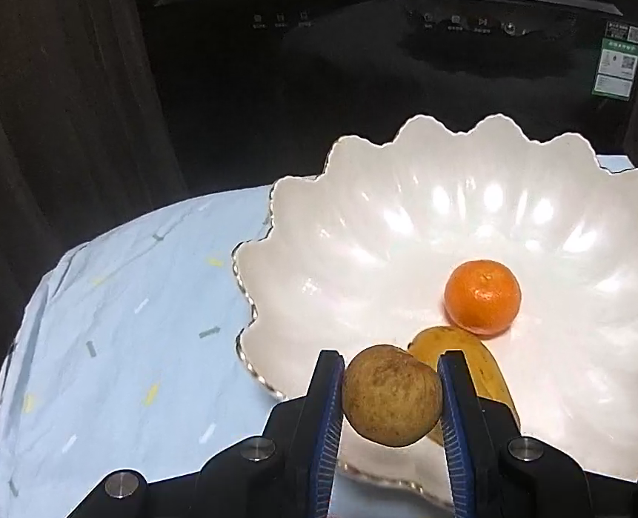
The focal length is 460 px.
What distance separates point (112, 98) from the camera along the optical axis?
545mm

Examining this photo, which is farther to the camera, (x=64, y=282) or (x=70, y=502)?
(x=64, y=282)

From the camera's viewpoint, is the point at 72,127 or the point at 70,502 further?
the point at 72,127

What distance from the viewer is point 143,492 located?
0.07 metres

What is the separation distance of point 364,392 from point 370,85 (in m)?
0.44

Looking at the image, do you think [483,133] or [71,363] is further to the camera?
[483,133]

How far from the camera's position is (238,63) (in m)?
0.51

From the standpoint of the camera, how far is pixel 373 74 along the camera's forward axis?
18.43 inches

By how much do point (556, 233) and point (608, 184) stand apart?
0.05m

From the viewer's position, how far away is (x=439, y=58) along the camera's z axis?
431mm

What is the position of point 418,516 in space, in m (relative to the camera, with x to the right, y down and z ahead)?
(0.045, 0.129, 0.197)

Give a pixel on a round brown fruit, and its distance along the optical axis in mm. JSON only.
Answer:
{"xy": [392, 394], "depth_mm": 102}

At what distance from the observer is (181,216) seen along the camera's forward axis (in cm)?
38.3

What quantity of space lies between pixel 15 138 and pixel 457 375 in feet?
1.66

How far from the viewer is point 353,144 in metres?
0.31

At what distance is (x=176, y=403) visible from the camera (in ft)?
0.85

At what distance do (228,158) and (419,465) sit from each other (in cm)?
51.8

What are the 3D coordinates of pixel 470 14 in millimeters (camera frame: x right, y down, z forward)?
(142, -242, 385)
